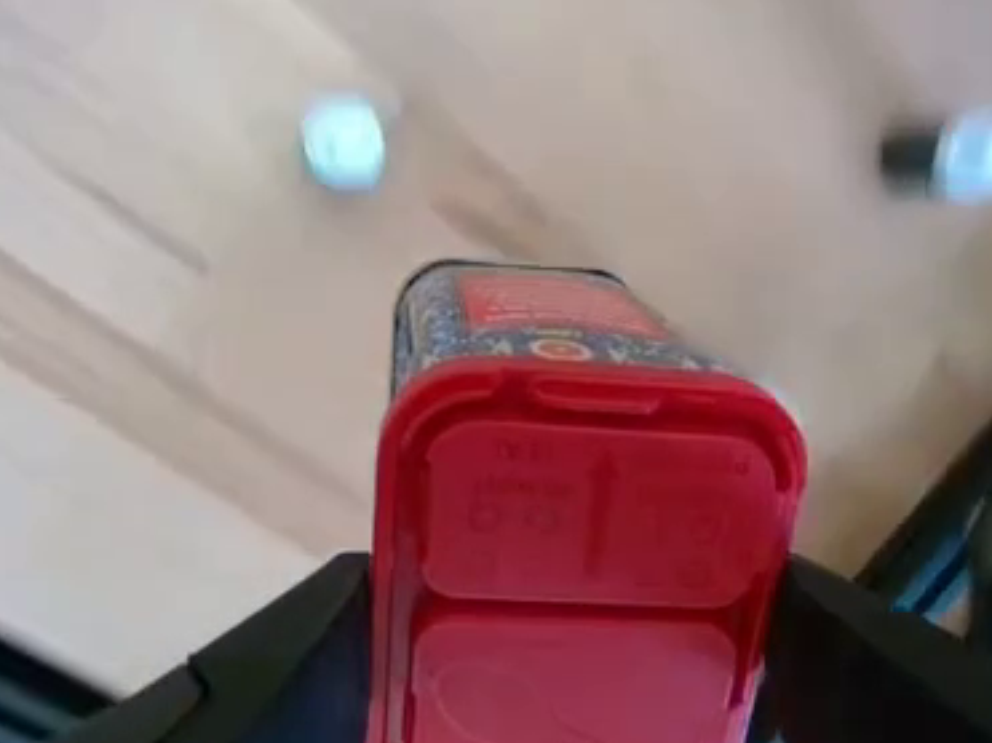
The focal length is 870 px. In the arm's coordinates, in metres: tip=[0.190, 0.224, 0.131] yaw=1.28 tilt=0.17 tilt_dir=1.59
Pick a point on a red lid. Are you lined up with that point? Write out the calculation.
Red lid: pixel (405, 669)
Going straight down, the gripper lands at: (577, 595)
Gap right in the image ≈ -0.022 m
Gap up in the image ≈ -0.003 m
Image right, in the arm's axes = (cos(yaw), sin(yaw)) = (cos(1.28), sin(1.28)) = (0.287, 0.958)
Image up, in the arm's axes = (-sin(yaw), cos(yaw)) = (-0.958, 0.287)
Move = gap right * image right + gap up * image up = -0.022 * (0.287, 0.958) + (-0.003) * (-0.958, 0.287) = (-0.003, -0.022) m
New position = tip + move = (0.190, 0.224) + (-0.003, -0.022) = (0.187, 0.202) m
Length of the move = sqrt((-0.003)^2 + (-0.022)^2) = 0.022 m
Lined up (within 0.02 m)? 0.022 >= 0.02, so no
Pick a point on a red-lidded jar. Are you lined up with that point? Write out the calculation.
Red-lidded jar: pixel (578, 586)
Going straight down, the gripper lands at: (577, 595)
Gap right in the image ≈ -0.003 m
Gap up in the image ≈ 0.006 m
Image right, in the arm's axes = (cos(yaw), sin(yaw)) = (cos(1.28), sin(1.28)) = (0.287, 0.958)
Image up, in the arm's axes = (-sin(yaw), cos(yaw)) = (-0.958, 0.287)
Move = gap right * image right + gap up * image up = -0.003 * (0.287, 0.958) + 0.006 * (-0.958, 0.287) = (-0.007, -0.001) m
New position = tip + move = (0.190, 0.224) + (-0.007, -0.001) = (0.183, 0.223) m
Length of the move = sqrt((-0.007)^2 + (-0.001)^2) = 0.007 m
Lined up (within 0.02 m)? 0.007 < 0.02, so yes
